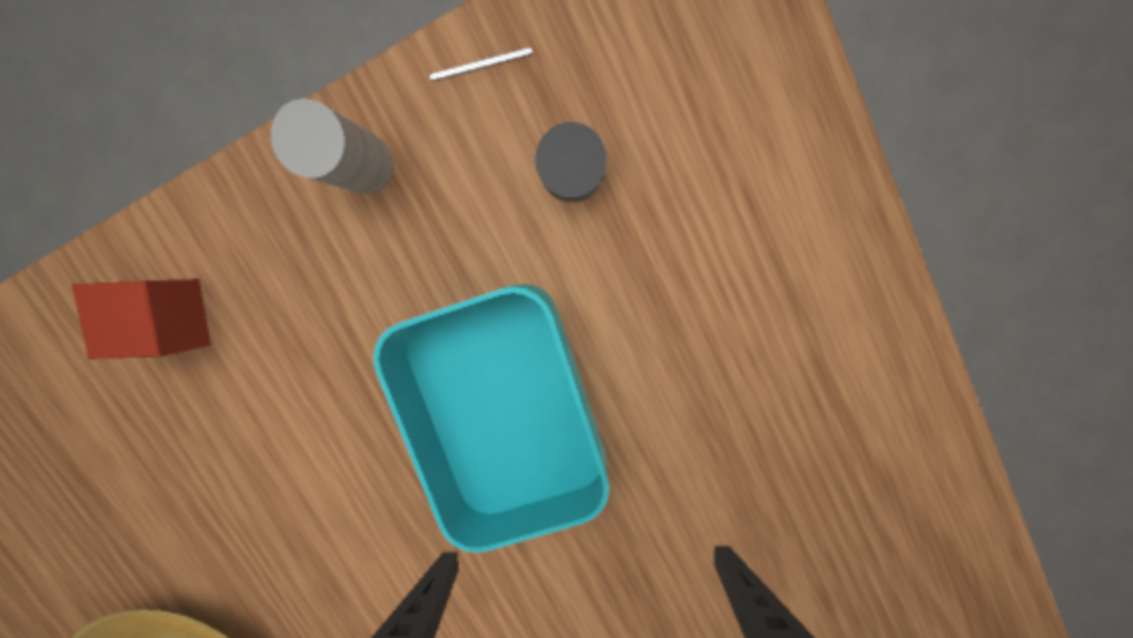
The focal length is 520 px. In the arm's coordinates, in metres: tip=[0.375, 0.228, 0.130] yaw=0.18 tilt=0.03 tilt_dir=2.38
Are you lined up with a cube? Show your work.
Cube: pixel (141, 317)
Going straight down, the gripper lands at: (587, 388)
Error right in the image ≈ -0.238 m
Error up in the image ≈ 0.055 m
Image right, in the arm's axes = (cos(yaw), sin(yaw)) = (cos(0.18), sin(0.18)) = (0.984, 0.179)
Image up, in the arm's axes = (-sin(yaw), cos(yaw)) = (-0.179, 0.984)
Move = error right · image right + error up · image up = -0.238 · (0.984, 0.179) + 0.055 · (-0.179, 0.984) = (-0.244, 0.012) m
Target = tip + move = (0.375, 0.228) + (-0.244, 0.012) = (0.131, 0.240) m
Distance to move = √((-0.244)² + 0.012²) = 0.244 m
Lined up (within 0.02 m)? 0.244 ≥ 0.02, so no
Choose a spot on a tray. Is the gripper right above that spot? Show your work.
Tray: pixel (494, 417)
Going straight down, the gripper lands at: (587, 388)
Error right in the image ≈ -0.058 m
Error up in the image ≈ -0.016 m
Image right, in the arm's axes = (cos(yaw), sin(yaw)) = (cos(0.18), sin(0.18)) = (0.984, 0.179)
Image up, in the arm's axes = (-sin(yaw), cos(yaw)) = (-0.179, 0.984)
Move = error right · image right + error up · image up = -0.058 · (0.984, 0.179) + (-0.016) · (-0.179, 0.984) = (-0.054, -0.026) m
Target = tip + move = (0.375, 0.228) + (-0.054, -0.026) = (0.321, 0.202) m
Distance to move = √((-0.054)² + (-0.026)²) = 0.060 m
Lined up (within 0.02 m)? 0.060 ≥ 0.02, so no
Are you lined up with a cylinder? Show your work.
Cylinder: pixel (571, 161)
Going straight down, the gripper lands at: (587, 388)
Error right in the image ≈ -0.004 m
Error up in the image ≈ 0.129 m
Image right, in the arm's axes = (cos(yaw), sin(yaw)) = (cos(0.18), sin(0.18)) = (0.984, 0.179)
Image up, in the arm's axes = (-sin(yaw), cos(yaw)) = (-0.179, 0.984)
Move = error right · image right + error up · image up = -0.004 · (0.984, 0.179) + 0.129 · (-0.179, 0.984) = (-0.027, 0.126) m
Target = tip + move = (0.375, 0.228) + (-0.027, 0.126) = (0.348, 0.354) m
Distance to move = √((-0.027)² + 0.126²) = 0.129 m
Lined up (within 0.02 m)? 0.129 ≥ 0.02, so no
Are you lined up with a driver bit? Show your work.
Driver bit: pixel (482, 64)
Going straight down, the gripper lands at: (587, 388)
Error right in the image ≈ -0.052 m
Error up in the image ≈ 0.185 m
Image right, in the arm's axes = (cos(yaw), sin(yaw)) = (cos(0.18), sin(0.18)) = (0.984, 0.179)
Image up, in the arm's axes = (-sin(yaw), cos(yaw)) = (-0.179, 0.984)
Move = error right · image right + error up · image up = -0.052 · (0.984, 0.179) + 0.185 · (-0.179, 0.984) = (-0.084, 0.173) m
Target = tip + move = (0.375, 0.228) + (-0.084, 0.173) = (0.291, 0.401) m
Distance to move = √((-0.084)² + 0.173²) = 0.192 m
Lined up (within 0.02 m)? 0.192 ≥ 0.02, so no
